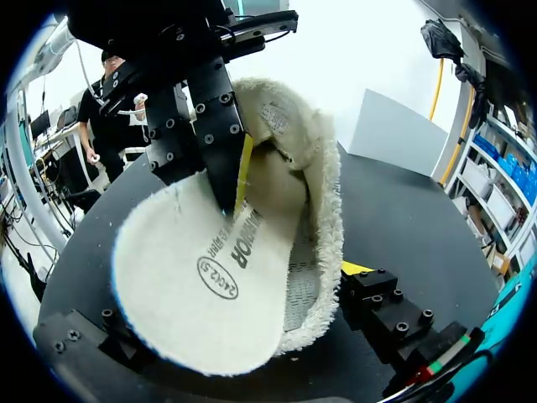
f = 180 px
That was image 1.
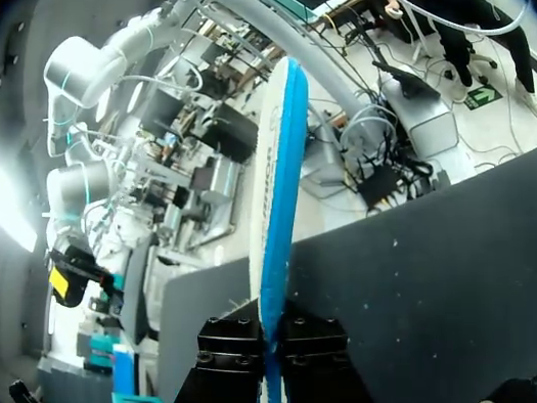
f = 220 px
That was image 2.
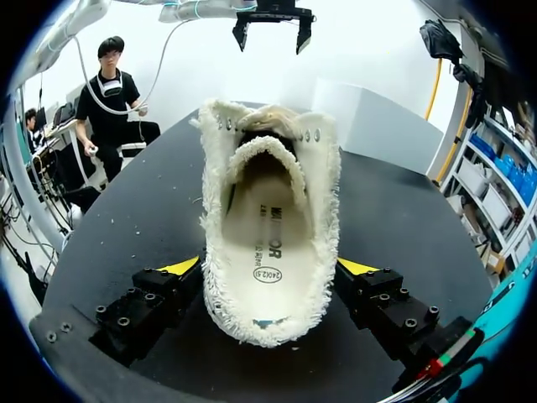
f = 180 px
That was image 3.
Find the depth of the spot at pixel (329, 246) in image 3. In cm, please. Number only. 8.8
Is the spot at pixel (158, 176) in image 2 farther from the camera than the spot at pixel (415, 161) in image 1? Yes.
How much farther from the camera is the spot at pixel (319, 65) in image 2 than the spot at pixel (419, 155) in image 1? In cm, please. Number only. 36.8
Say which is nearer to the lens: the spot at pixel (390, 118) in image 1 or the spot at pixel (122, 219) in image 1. spot at pixel (122, 219) in image 1
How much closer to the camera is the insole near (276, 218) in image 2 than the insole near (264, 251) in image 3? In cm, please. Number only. 3.7
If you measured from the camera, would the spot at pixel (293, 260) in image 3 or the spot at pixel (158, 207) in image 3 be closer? spot at pixel (293, 260) in image 3
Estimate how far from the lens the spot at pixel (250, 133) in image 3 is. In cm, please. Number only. 17.1
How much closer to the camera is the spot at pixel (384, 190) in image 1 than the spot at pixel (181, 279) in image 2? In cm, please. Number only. 28.8
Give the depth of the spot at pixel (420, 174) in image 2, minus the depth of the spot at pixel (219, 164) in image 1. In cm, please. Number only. 67.3
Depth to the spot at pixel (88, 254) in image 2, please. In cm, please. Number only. 26.8
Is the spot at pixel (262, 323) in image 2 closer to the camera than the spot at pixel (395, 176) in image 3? Yes.
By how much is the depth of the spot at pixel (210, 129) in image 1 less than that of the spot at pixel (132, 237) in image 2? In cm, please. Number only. 355.4
